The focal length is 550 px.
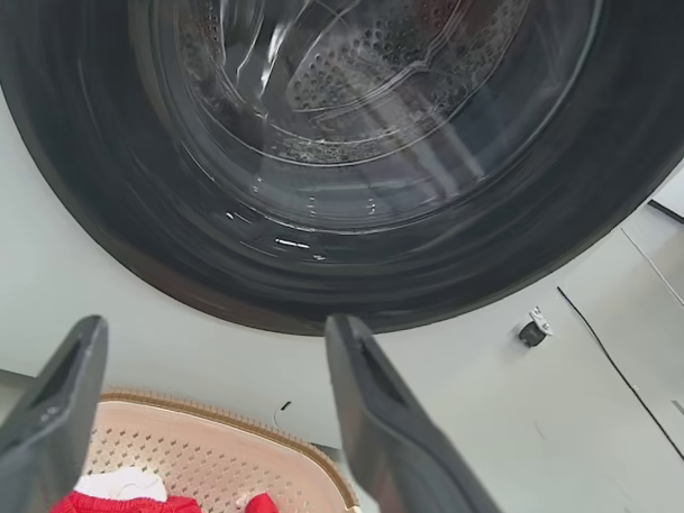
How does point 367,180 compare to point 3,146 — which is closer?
point 3,146

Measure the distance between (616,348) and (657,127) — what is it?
1.509m

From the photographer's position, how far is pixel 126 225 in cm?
39.2

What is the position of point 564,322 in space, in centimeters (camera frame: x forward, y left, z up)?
(173.8, -63.6, -20.0)

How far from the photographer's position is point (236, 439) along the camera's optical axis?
495 millimetres

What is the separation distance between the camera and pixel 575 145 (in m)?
0.457

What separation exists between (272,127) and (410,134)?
0.371 feet

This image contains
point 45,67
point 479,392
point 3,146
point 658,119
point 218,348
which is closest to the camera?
point 45,67

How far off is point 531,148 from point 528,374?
1012mm

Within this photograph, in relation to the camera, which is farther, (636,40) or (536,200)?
(536,200)

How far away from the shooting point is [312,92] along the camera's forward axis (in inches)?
17.49

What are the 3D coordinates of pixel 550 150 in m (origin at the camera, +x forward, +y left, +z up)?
(0.462, -0.154, 0.078)

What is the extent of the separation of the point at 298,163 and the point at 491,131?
0.495ft

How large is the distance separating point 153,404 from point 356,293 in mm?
202

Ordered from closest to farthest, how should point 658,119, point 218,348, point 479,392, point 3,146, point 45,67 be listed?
point 45,67, point 3,146, point 658,119, point 218,348, point 479,392

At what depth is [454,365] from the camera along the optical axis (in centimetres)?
60.4

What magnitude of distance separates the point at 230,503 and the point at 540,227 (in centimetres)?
38.4

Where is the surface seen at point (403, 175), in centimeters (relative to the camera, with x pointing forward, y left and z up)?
(48.5, -4.9, 6.6)

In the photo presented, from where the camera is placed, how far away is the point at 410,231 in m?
0.486

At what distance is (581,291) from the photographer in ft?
6.570

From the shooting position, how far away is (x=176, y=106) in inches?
15.37

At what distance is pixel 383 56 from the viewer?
1.439 ft

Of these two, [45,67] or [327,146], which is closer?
[45,67]
